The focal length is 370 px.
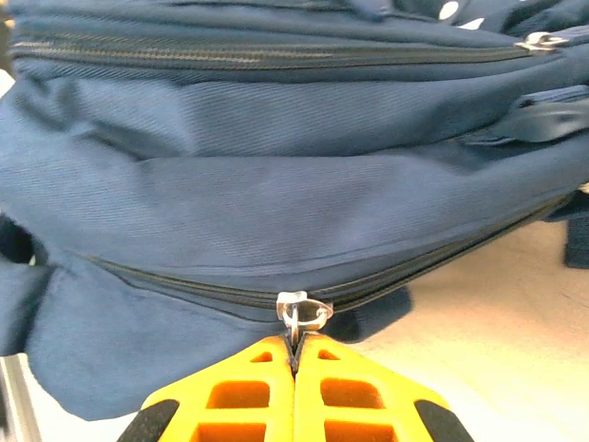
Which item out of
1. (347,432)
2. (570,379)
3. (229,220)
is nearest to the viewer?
(347,432)

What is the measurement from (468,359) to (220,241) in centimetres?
17.1

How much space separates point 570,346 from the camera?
0.185 meters

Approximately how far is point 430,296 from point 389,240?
0.149 metres

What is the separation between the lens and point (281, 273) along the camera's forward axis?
0.104m

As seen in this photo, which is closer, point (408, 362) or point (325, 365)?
point (325, 365)

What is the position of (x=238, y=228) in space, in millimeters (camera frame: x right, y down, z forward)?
(-15, 2, 104)

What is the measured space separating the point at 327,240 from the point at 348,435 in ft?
0.175

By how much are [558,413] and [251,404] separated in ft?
0.579

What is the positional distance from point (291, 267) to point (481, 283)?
0.167 m

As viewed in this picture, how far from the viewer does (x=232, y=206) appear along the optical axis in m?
0.104

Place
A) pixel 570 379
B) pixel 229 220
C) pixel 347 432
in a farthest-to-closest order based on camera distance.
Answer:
pixel 570 379 > pixel 229 220 > pixel 347 432

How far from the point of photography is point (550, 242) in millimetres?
214

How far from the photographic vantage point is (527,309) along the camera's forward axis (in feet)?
0.664

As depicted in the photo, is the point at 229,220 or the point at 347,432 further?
the point at 229,220

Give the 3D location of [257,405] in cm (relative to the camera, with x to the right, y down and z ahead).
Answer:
(-0.7, 3.6, 7.3)

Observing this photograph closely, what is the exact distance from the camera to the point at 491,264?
0.738 feet

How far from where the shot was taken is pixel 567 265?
204 millimetres

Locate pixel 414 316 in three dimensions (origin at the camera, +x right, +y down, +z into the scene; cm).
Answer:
(7.6, 6.0, 23.3)

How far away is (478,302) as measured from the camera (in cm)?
21.7

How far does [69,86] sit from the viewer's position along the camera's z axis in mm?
109

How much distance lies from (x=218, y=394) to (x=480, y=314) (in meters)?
0.190

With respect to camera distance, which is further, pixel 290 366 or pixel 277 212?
pixel 277 212
